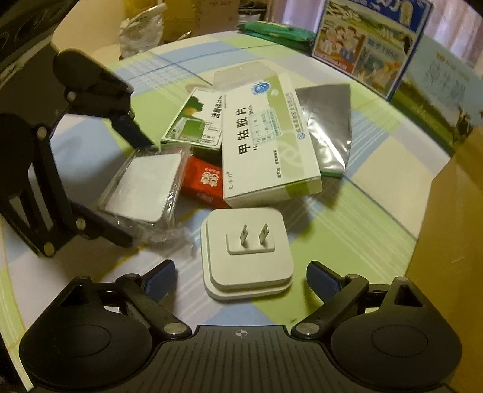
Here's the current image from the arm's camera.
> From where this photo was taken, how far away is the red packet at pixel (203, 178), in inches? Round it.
7
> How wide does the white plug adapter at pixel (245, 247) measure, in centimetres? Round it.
6
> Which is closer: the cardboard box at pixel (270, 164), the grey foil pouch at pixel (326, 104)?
cardboard box
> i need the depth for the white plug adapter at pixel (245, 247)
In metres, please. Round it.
0.14
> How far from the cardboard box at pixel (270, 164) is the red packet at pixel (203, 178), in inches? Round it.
2
